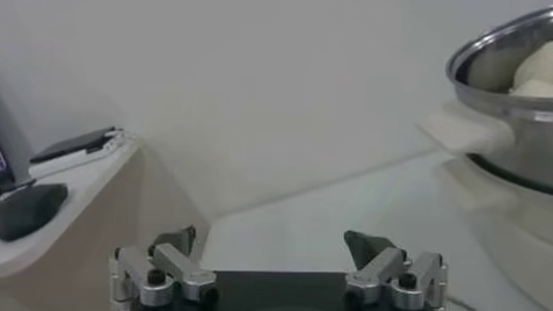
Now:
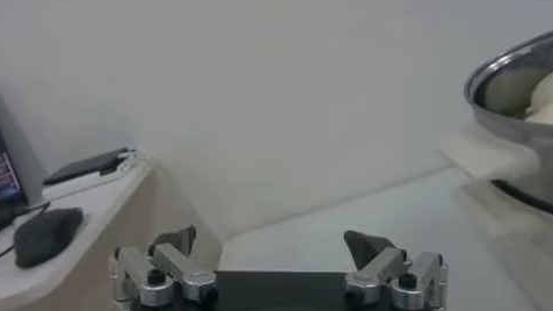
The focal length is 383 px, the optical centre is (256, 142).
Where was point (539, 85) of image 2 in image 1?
[522, 64]
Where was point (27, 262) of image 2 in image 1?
[9, 236]
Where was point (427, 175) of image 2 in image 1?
[413, 157]
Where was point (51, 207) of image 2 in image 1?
[36, 183]
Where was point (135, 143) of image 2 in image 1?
[121, 123]
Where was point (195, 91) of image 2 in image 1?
[183, 70]
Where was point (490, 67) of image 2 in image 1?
[475, 46]
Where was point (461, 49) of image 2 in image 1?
[450, 31]
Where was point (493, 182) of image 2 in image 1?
[468, 156]
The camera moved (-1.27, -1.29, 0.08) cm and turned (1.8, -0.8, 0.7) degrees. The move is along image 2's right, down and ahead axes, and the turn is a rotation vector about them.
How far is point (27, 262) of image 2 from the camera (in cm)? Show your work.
Same point in image 1: (9, 236)
Lens distortion: small
Corrected for the turn = (9, 236) rotated by (-1.8, 0.8, -0.7) degrees = (16, 251)
Shift in x = 16 - 27 = -11 px
Pixels from centre = 16 - 256 = -240 px
Depth = (focal length * move right - pixels from centre * move ahead) / shift = (383 * (-1.27) - (-240) * 0.08) / (-11) = (-486.41 - (-19.2)) / (-11) = -467.21 / (-11) = 42.5 cm
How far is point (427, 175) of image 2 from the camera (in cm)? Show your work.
Same point in image 1: (413, 157)
Lens distortion: small
Corrected for the turn = (413, 157) rotated by (-1.8, 0.8, -0.7) degrees = (420, 167)
Shift in y = 167 - 175 = -8 px, too small to triangulate
Estimated depth ~ 65.5 cm
